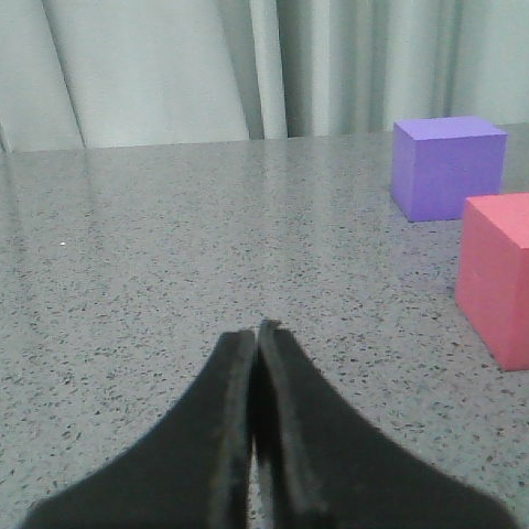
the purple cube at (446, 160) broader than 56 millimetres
yes
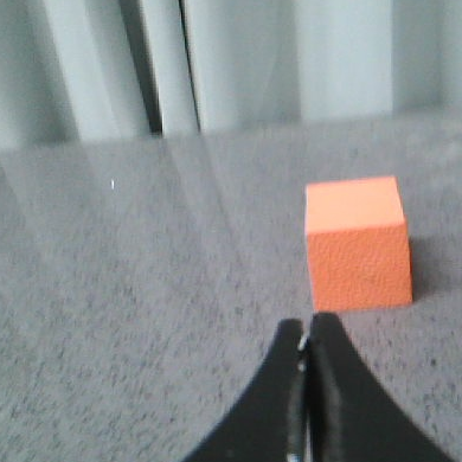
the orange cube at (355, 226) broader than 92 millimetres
no
